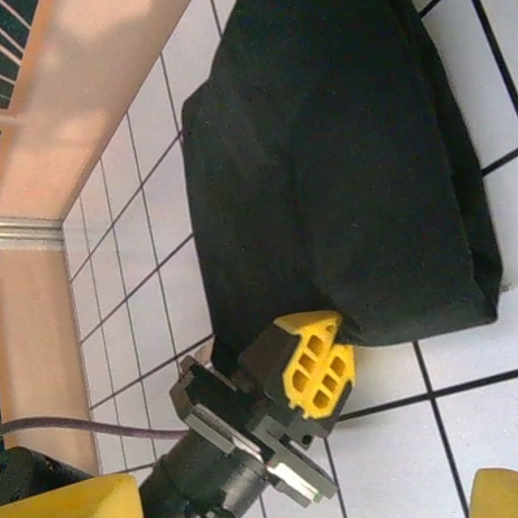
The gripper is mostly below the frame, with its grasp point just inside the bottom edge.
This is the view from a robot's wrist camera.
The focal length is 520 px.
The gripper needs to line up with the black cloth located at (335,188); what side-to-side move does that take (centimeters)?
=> My estimate is 2.1 centimeters right.
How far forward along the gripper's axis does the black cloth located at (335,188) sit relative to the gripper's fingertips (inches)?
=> Something like 8.7 inches.
